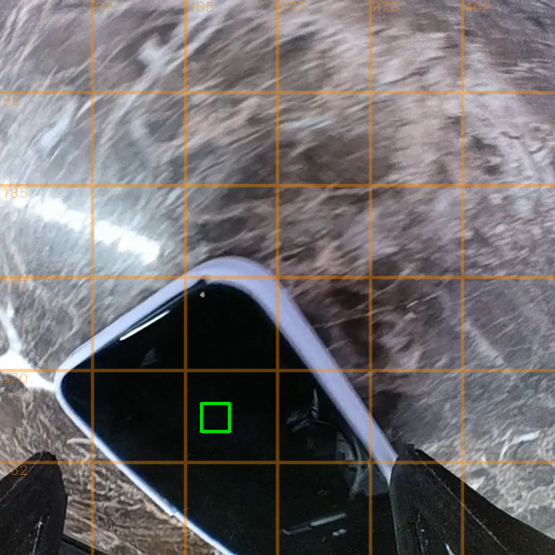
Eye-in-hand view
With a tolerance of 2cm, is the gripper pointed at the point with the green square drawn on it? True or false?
True
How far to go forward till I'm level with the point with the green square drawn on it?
1.5cm
